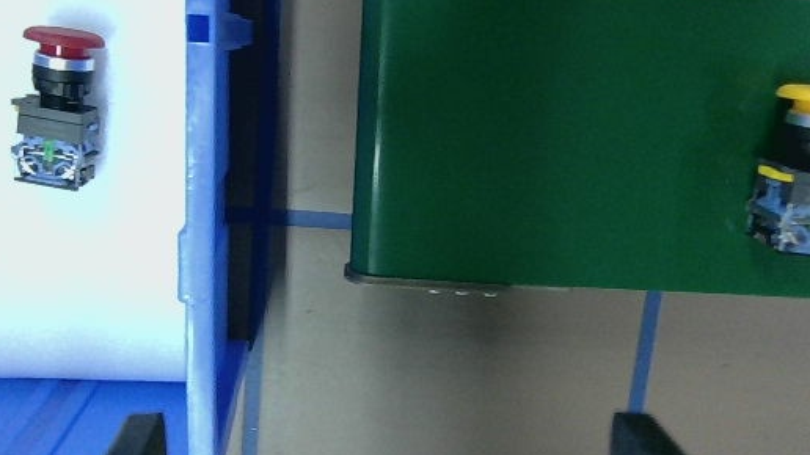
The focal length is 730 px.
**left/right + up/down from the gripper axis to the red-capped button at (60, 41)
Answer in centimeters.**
The in-plane displacement from the gripper axis to the red-capped button at (60, 41) amounts to 14.6 centimeters left and 9.5 centimeters up.

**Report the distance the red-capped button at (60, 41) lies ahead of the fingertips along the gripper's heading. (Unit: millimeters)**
Roughly 197 millimeters ahead of the tips.

